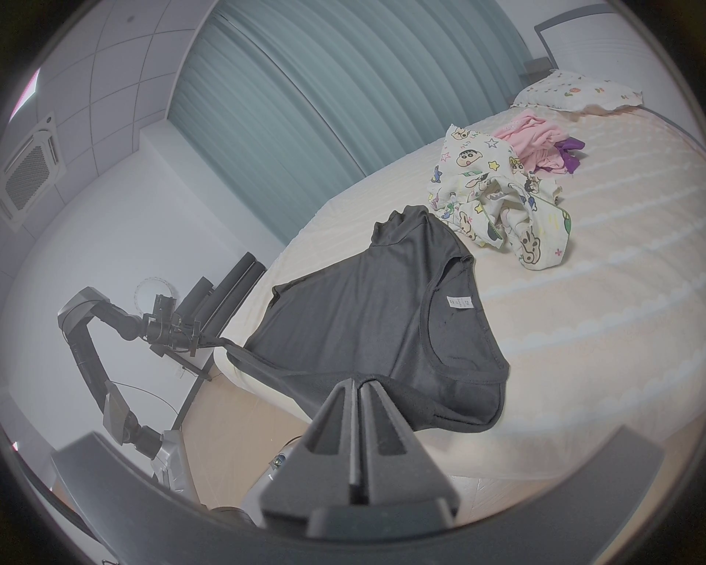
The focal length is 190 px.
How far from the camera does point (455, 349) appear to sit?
0.189 m

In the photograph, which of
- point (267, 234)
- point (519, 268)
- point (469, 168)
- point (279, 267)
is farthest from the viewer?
point (267, 234)

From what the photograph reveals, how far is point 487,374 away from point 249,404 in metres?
1.444

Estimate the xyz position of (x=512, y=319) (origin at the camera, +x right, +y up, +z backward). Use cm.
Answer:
(17.4, -4.0, -16.9)

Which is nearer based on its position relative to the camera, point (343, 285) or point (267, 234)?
point (343, 285)

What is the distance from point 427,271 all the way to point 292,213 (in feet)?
7.453

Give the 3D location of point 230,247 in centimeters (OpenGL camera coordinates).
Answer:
(-158.4, 46.0, -219.3)

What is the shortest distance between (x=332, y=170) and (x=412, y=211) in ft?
5.106

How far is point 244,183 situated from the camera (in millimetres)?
2031

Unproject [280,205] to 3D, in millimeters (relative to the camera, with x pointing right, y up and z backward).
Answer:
(-903, 948, -2178)

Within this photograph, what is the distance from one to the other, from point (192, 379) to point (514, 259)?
287.9 centimetres

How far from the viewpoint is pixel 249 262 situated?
7.483 feet

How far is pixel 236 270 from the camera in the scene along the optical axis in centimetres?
214.6

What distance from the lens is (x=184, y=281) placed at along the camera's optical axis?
5.943ft

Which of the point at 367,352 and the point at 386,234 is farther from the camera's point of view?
the point at 386,234

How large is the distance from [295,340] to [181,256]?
95.65 inches

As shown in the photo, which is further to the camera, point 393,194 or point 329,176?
point 329,176

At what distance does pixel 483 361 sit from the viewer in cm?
15.9

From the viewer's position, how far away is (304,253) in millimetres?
838

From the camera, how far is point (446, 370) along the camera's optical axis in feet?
0.554

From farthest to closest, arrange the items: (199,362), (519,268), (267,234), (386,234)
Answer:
(267,234) → (199,362) → (386,234) → (519,268)

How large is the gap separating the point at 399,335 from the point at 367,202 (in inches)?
27.81

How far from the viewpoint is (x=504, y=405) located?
123mm
